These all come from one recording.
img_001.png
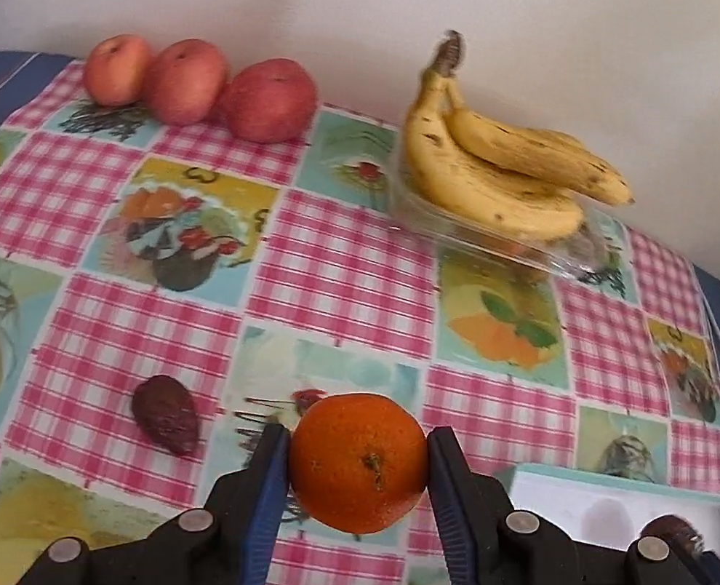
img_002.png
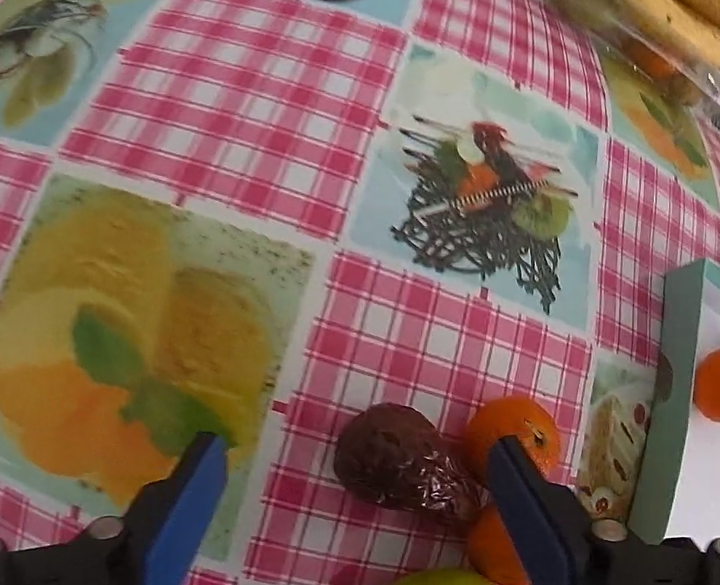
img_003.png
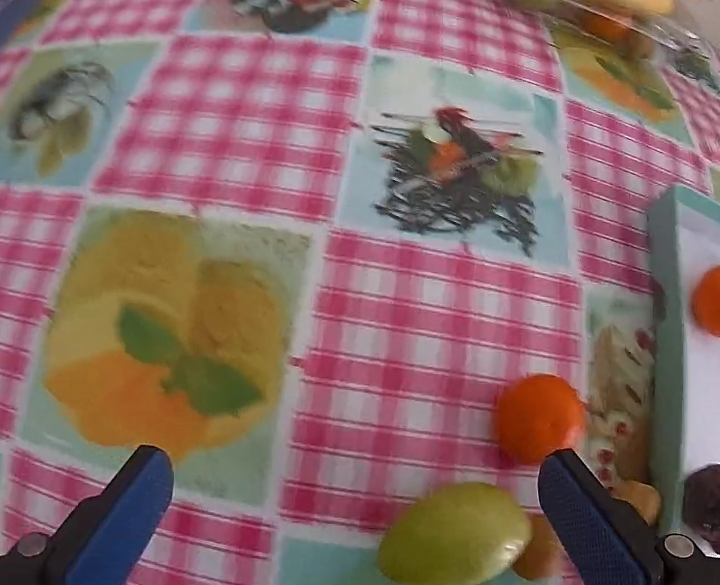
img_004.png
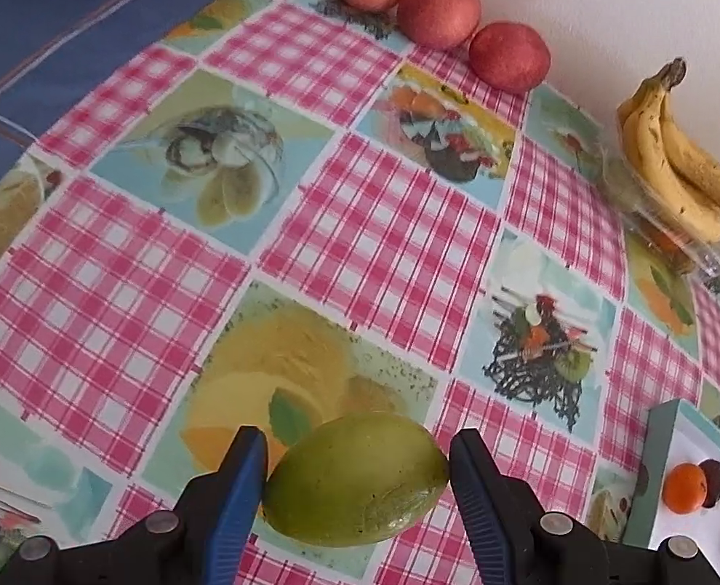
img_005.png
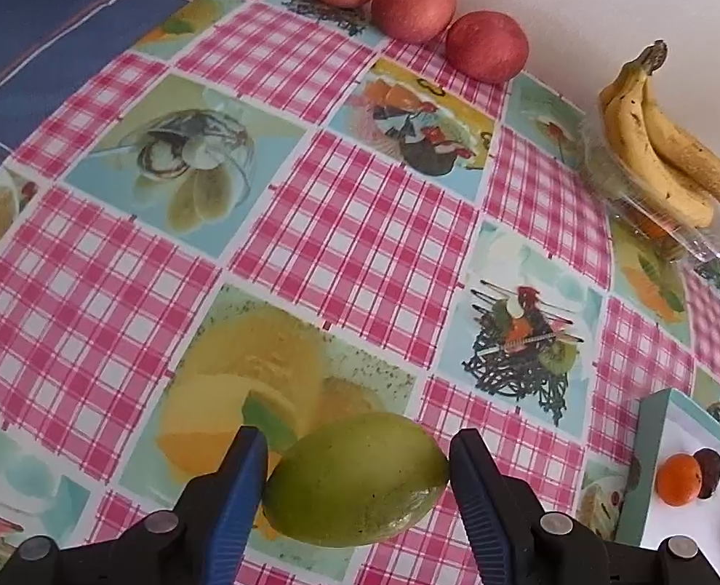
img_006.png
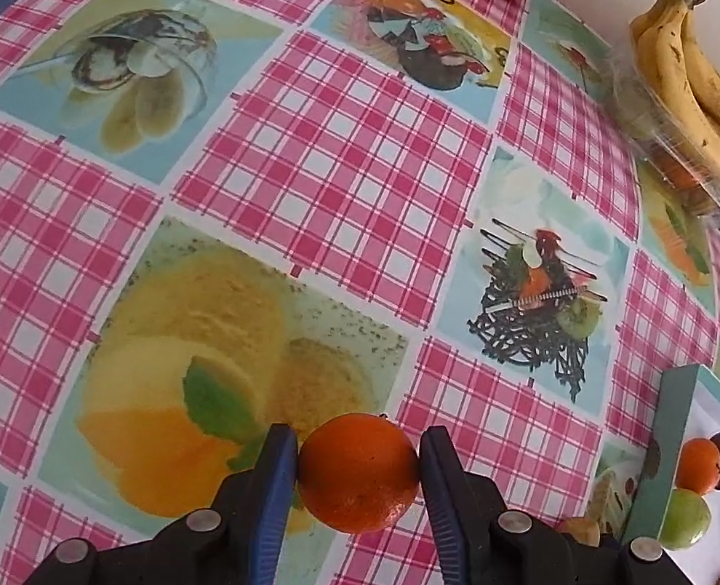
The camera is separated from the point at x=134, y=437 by 136 mm.
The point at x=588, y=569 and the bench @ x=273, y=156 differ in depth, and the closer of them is the point at x=588, y=569.
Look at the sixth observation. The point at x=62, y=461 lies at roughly 123 mm from the camera.
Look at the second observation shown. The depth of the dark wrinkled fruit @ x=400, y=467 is 118 mm.
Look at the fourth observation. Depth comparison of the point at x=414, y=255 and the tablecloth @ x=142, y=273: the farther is the point at x=414, y=255.
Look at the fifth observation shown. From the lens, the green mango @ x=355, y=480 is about 99 mm away.
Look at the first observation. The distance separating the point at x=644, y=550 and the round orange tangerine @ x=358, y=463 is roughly 67 mm.
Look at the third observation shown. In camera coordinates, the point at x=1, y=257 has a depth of 168 mm.
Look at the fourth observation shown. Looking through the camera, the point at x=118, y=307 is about 193 mm away.
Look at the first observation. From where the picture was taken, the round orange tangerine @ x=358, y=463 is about 100 mm away.
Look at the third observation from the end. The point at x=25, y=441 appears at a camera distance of 151 mm.
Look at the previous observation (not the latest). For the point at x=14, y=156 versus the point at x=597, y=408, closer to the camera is the point at x=14, y=156.
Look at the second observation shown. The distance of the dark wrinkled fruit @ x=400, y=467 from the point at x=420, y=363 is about 47 mm.
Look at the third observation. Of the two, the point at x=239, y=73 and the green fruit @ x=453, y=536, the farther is the point at x=239, y=73.
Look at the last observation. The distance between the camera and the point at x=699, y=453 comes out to 203 mm.
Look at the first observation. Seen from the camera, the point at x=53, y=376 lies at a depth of 213 mm.
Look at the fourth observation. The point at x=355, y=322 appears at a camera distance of 231 mm.
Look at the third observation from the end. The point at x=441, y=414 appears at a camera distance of 225 mm.
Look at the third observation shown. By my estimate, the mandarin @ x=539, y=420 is 143 mm from the camera.
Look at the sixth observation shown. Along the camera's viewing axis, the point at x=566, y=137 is 253 mm out.
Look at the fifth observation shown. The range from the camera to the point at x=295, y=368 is 211 mm.
